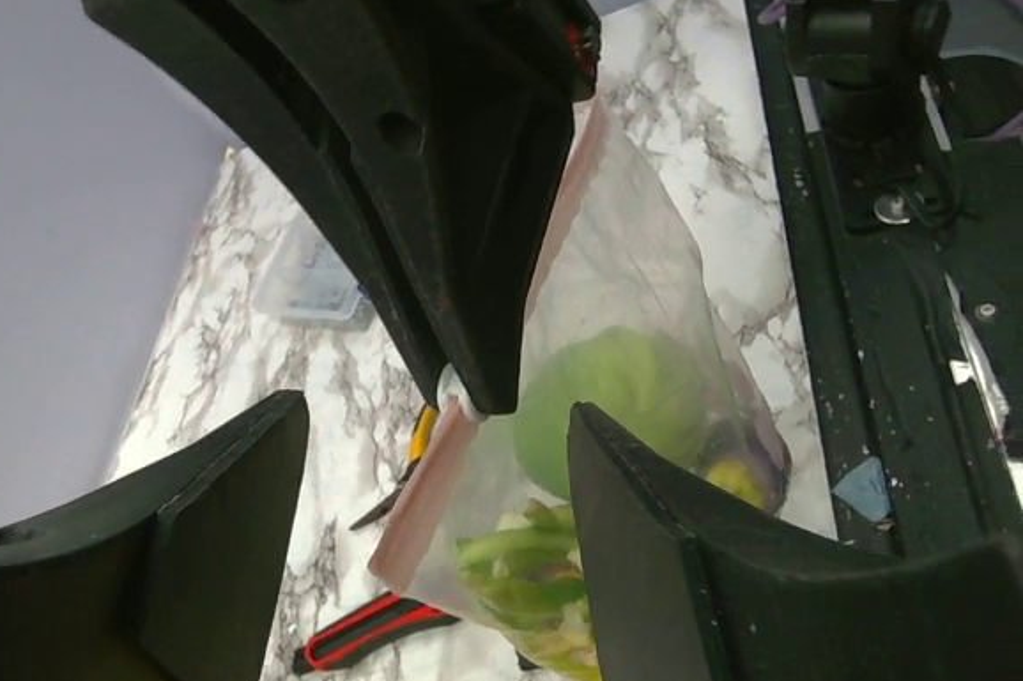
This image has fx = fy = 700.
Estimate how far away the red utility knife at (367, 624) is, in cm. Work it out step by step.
Actual size ≈ 3.1 cm
Opposite edges: (360, 607), (377, 648)
Size in pixels = √((377 - 360)² + (648 - 607)²) = 44 px
Distance from the camera = focal length · actual size / size in pixels = 700 · 3.1 / 44 = 49.3 cm
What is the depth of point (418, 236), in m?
0.143
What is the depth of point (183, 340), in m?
0.825
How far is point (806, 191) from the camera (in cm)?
53.6
